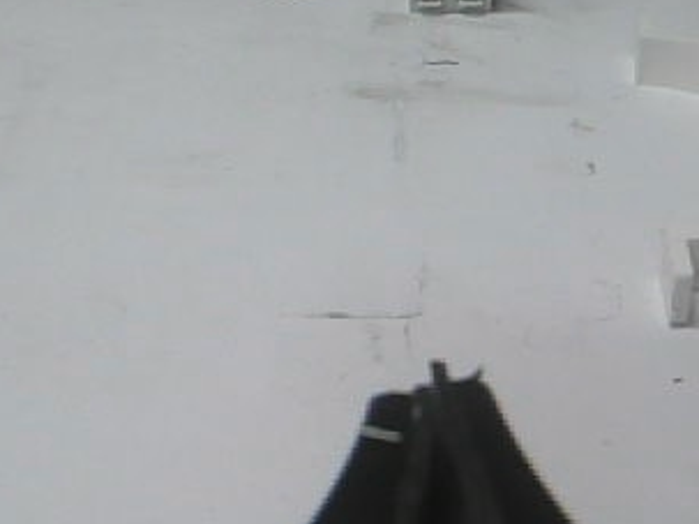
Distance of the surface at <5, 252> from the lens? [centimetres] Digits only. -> 37.0
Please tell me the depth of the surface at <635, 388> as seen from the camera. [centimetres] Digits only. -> 31.2
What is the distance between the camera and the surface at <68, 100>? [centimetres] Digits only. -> 43.8
